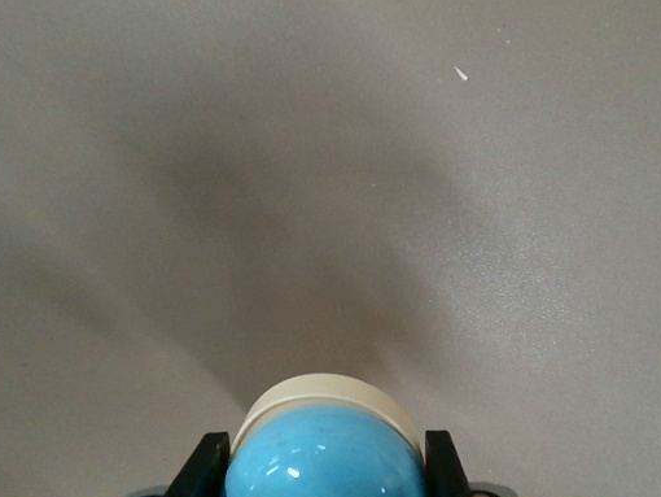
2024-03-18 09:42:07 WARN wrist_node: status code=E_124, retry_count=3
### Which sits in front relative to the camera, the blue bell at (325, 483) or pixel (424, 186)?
Of the blue bell at (325, 483) and pixel (424, 186), nearest the camera position is the blue bell at (325, 483).

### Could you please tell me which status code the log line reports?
The log line reports status code E_124.

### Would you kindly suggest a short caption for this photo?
Glossy blue dome between black gripper fingers

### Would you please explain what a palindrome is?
A palindrome is a word or phrase that reads the same forwards and backwards, such as "level".

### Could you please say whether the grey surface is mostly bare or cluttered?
It is mostly bare.

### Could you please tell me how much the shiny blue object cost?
Sorry, the photo can't show that.

